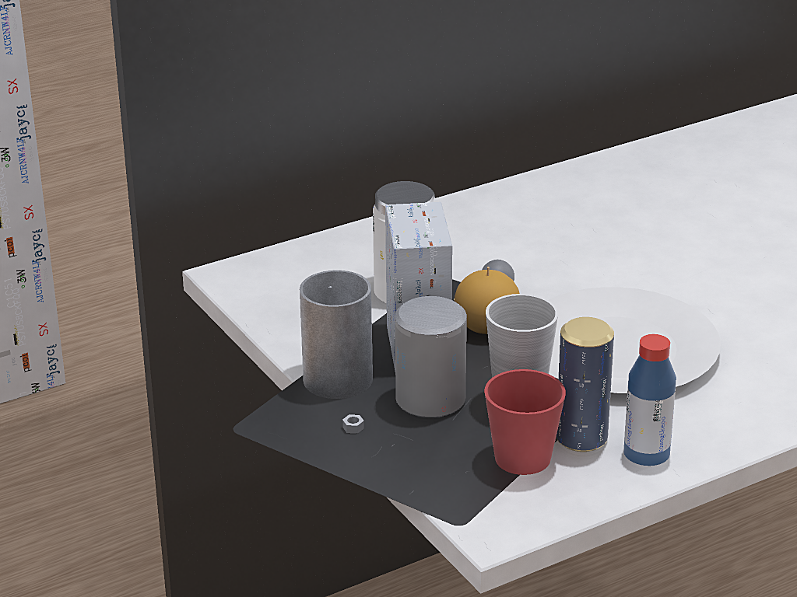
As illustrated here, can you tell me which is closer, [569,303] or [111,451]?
[569,303]

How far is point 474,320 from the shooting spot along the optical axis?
2.051m

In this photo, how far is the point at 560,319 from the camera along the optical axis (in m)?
2.090

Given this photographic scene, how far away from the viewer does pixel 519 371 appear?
187.0 cm

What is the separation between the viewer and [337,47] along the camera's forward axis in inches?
91.20

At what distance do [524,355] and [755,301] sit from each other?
37.8 centimetres

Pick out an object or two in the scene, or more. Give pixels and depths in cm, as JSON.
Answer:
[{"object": "bottle", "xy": [650, 403], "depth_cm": 182.9}, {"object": "can", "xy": [585, 383], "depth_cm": 184.1}]

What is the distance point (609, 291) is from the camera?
2134 millimetres

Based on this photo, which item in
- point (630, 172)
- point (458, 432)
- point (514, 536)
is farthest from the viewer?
point (630, 172)

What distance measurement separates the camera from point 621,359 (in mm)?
2029

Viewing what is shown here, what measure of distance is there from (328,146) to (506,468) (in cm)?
66.4

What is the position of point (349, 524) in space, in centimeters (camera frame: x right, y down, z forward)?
(-7.2, 32.9, 270.1)

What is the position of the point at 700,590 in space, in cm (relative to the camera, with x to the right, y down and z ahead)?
(44.7, 43.3, 274.9)

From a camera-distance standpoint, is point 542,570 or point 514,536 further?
point 542,570

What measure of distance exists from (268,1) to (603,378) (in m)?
0.688

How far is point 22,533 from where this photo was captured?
9.442 ft

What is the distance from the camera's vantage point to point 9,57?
2.900 meters

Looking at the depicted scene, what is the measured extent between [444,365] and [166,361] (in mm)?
600
